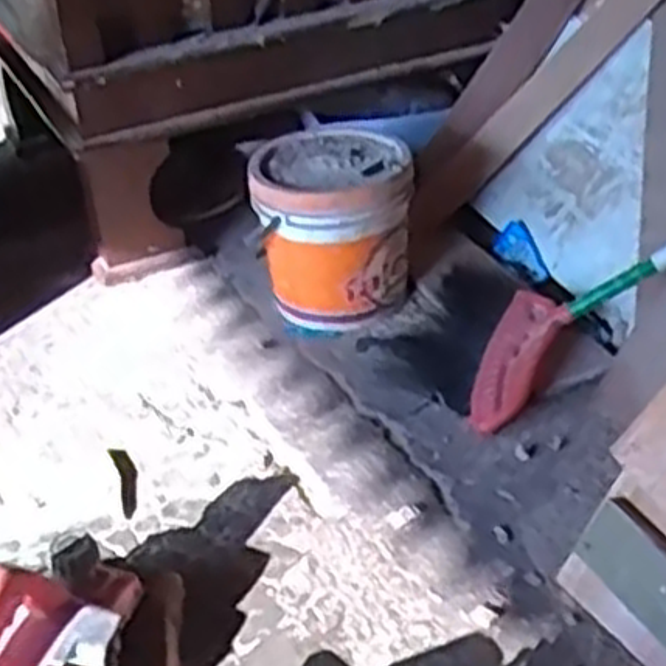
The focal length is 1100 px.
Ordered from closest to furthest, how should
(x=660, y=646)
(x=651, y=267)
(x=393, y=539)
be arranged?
(x=660, y=646) < (x=393, y=539) < (x=651, y=267)

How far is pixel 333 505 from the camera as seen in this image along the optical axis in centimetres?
112.9

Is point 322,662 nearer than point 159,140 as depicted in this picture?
Yes

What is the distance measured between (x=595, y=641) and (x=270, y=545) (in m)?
0.322

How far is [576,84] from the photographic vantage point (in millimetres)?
1492

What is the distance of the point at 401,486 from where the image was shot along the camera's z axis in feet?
3.718

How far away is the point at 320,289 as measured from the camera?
4.477ft

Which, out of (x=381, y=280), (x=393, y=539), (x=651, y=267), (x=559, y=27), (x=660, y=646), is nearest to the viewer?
(x=660, y=646)

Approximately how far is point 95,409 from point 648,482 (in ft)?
2.165

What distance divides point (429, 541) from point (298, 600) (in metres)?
0.142

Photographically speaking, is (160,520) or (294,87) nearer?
(160,520)

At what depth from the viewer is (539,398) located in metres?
1.210

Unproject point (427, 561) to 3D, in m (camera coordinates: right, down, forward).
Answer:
(0.090, 0.216, 1.047)

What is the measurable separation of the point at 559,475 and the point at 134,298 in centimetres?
66.4

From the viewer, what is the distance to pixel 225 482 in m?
1.180

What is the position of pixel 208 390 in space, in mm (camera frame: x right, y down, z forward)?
(-147, 68, 1301)

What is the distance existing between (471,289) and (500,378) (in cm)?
19.9

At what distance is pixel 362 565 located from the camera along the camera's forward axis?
1049 millimetres

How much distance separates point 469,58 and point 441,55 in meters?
0.046

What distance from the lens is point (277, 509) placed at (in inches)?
44.36

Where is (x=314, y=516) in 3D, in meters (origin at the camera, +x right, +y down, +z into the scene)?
(-0.019, 0.185, 1.118)

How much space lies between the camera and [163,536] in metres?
1.109
